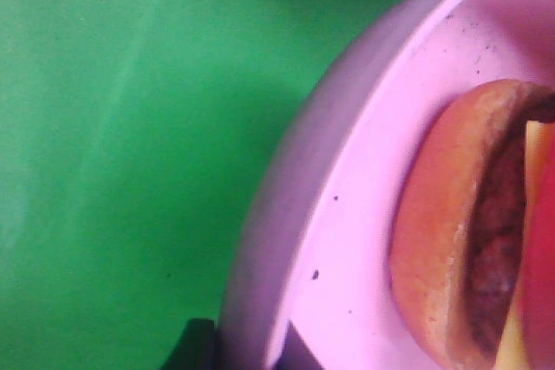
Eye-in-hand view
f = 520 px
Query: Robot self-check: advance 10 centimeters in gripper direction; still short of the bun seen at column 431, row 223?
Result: No
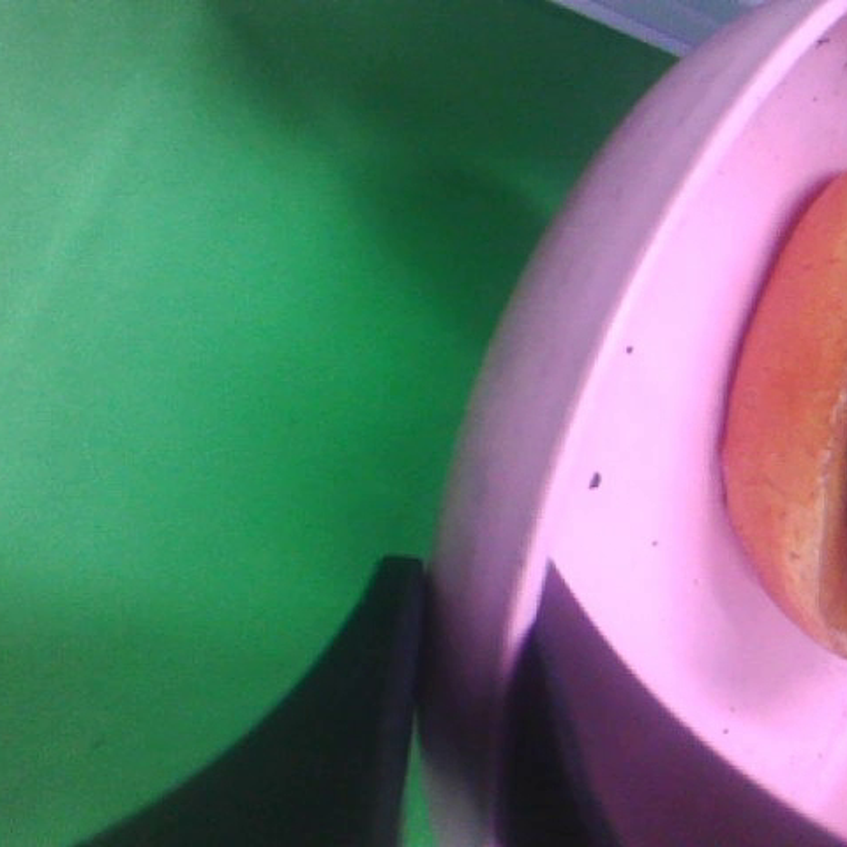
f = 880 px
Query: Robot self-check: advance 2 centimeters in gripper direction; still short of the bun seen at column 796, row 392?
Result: Yes
